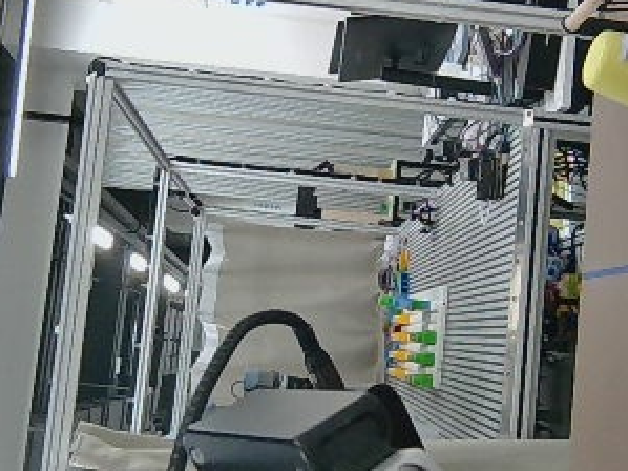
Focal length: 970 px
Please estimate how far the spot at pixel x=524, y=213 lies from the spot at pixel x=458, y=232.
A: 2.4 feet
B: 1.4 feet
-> A
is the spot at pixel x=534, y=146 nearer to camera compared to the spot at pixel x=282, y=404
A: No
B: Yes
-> A
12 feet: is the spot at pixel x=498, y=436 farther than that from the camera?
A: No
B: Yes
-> A
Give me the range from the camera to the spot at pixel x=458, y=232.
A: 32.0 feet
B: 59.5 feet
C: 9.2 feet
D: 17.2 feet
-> C
